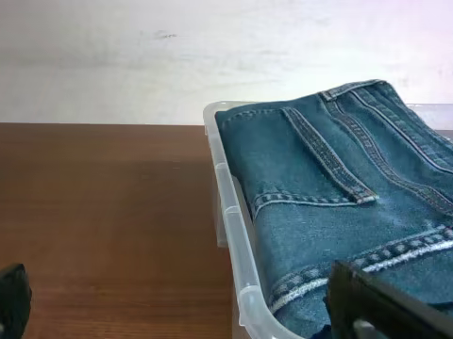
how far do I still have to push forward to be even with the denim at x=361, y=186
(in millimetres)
115 mm in the pointing direction.
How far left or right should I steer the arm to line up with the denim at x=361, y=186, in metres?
Best guess: 0.126 m right.
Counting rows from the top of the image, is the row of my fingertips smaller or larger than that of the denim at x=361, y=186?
The row number is larger for the fingertips.
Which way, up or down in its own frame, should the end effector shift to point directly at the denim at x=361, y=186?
Shift down.
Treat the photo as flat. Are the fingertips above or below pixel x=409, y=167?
In the photo, the fingertips are below pixel x=409, y=167.
